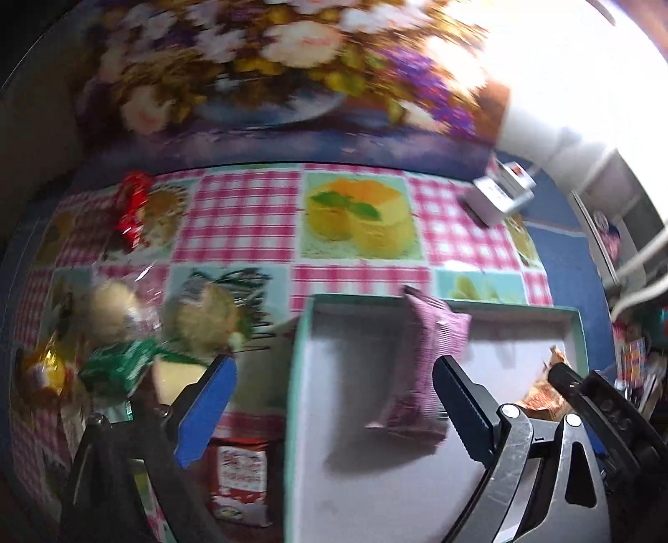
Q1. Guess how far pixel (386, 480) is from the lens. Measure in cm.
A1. 14.9 centimeters.

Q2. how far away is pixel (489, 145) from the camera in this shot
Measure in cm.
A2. 24.2 centimeters.

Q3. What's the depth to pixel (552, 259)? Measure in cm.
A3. 24.9 centimeters.

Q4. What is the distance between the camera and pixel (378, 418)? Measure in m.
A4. 0.153 meters.

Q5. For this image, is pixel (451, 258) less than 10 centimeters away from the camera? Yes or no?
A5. No.

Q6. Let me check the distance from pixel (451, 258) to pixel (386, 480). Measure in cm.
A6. 20.8 centimeters.

